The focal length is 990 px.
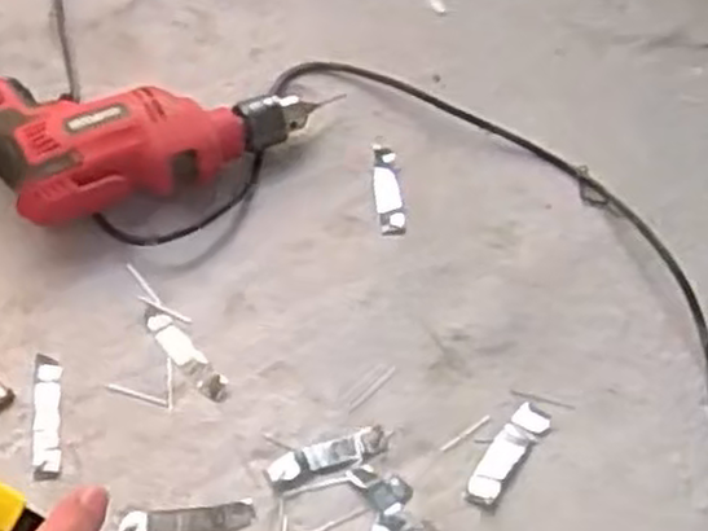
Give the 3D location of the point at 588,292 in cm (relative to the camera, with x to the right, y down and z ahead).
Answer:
(17.2, 1.9, 74.0)

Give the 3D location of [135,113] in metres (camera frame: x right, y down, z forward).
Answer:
(-0.160, -0.111, 0.718)

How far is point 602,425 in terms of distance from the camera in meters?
0.681

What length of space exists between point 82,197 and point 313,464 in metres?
0.248

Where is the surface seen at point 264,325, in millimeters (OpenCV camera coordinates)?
(-63, 43, 700)

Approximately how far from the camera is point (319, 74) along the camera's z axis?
0.839 metres

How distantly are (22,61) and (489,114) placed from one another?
400mm

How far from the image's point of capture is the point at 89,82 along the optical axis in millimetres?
825

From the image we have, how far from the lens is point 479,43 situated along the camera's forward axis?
0.856 m

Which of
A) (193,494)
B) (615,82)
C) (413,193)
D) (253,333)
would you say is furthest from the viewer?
(615,82)

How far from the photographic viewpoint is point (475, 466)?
65.8cm

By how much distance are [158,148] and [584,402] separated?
0.352 meters

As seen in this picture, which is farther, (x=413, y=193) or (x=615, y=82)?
(x=615, y=82)

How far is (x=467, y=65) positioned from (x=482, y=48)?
0.026m

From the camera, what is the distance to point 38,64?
2.750 feet

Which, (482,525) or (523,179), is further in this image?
(523,179)

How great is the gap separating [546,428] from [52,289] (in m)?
0.364

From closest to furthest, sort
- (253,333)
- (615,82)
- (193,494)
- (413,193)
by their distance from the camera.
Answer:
(193,494), (253,333), (413,193), (615,82)

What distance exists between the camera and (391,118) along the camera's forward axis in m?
0.819

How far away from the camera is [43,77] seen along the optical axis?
830 mm

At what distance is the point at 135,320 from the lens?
0.703 m

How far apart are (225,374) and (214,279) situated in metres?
0.080

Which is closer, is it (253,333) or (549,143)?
(253,333)
